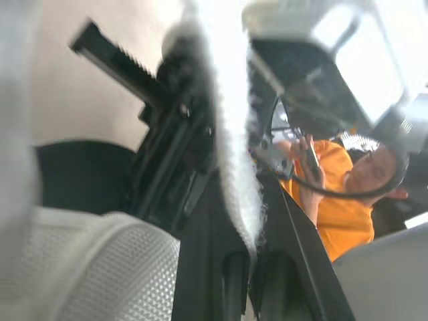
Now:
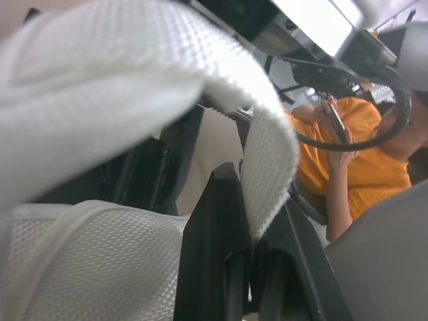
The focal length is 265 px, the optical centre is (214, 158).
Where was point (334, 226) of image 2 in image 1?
hidden
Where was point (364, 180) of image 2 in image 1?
[332, 221]
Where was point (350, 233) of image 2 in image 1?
hidden
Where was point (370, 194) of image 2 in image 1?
[337, 235]
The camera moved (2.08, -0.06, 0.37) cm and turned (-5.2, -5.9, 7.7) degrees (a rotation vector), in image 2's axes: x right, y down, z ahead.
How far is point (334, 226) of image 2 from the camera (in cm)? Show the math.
In image 1: hidden, so can't triangulate
Estimated depth ≈ 85.5 cm
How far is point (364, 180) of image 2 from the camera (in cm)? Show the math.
In image 1: (332, 221)
Lens distortion: small
Corrected for the turn = (332, 221) rotated by (5.2, 5.9, -7.7) degrees = (370, 180)
Parallax in x = 370 - 364 = 6 px, too small to triangulate
Estimated depth ≈ 85.8 cm
